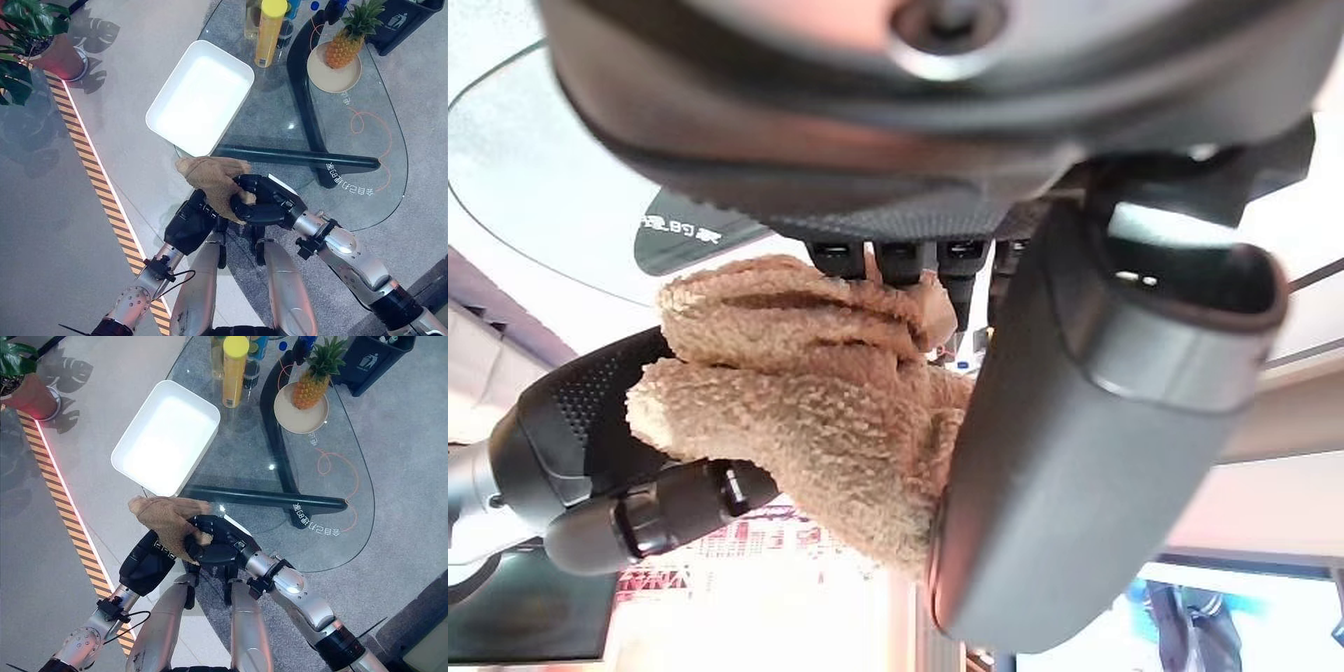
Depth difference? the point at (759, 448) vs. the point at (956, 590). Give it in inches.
The additional distance from the camera to the point at (759, 448), beyond the point at (956, 590), is 1.3 inches.
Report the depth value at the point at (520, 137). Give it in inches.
In camera coordinates, the point at (520, 137) has a depth of 15.6 inches.
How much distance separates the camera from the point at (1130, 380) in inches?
The camera sees the point at (1130, 380) at a depth of 2.1 inches.
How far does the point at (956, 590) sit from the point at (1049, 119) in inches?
Going straight from the point at (1049, 119) to the point at (956, 590) covers 3.6 inches.
